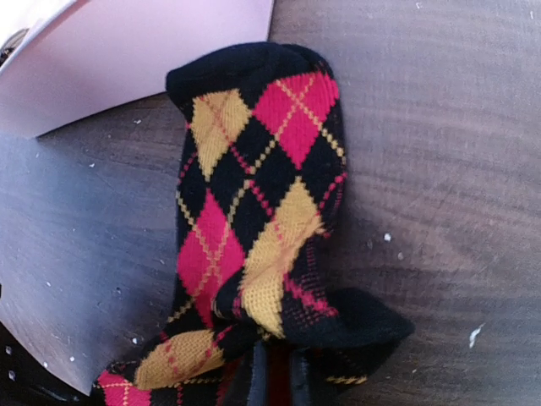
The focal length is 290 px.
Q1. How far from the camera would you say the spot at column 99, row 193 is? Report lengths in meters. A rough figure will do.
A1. Somewhere near 0.16 meters.

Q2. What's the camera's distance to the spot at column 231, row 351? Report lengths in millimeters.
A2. Approximately 89 millimeters.

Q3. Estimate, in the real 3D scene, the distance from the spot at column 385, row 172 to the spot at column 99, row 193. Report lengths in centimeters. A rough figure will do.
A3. They're about 16 centimeters apart.

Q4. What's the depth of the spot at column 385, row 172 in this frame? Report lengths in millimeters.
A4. I'd say 100 millimeters.

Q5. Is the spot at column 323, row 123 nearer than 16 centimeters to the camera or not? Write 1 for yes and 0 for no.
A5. 1

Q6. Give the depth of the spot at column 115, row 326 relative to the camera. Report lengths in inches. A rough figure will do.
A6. Approximately 5 inches.

